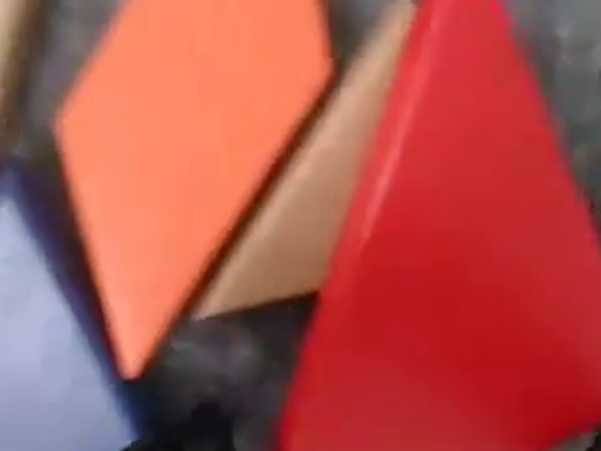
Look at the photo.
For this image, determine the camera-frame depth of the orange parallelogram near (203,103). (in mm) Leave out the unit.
106
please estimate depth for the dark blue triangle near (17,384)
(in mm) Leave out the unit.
113
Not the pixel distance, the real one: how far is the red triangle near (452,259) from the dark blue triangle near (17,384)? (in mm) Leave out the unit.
60
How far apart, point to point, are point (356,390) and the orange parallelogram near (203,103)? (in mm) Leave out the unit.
41
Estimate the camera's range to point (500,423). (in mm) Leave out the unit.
114
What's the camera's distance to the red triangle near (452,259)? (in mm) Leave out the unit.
103
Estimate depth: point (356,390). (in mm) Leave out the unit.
109
